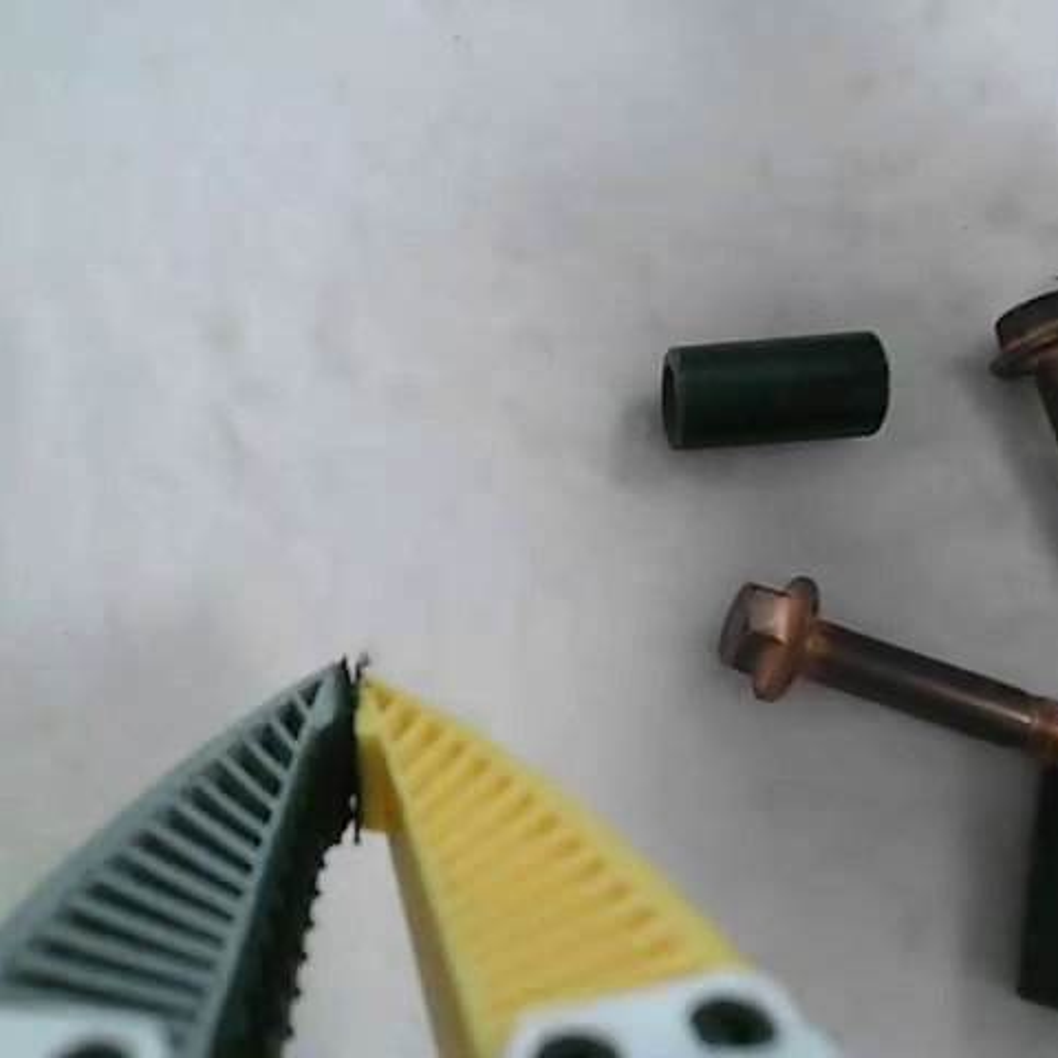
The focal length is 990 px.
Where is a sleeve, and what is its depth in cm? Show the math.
Location: (774, 391)
Opposite edges: (771, 340), (779, 441)
Apparent size = √((779 − 771)² + (441 − 340)²) = 101 px
Actual size ≈ 1.9 cm
Distance from the camera = focal length × actual size / apparent size = 990 × 1.9 / 101 = 18.6 cm
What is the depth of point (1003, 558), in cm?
18.2
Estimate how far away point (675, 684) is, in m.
0.183
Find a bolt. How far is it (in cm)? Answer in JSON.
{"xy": [907, 682], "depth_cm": 16.7}
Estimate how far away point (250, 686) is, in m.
0.194
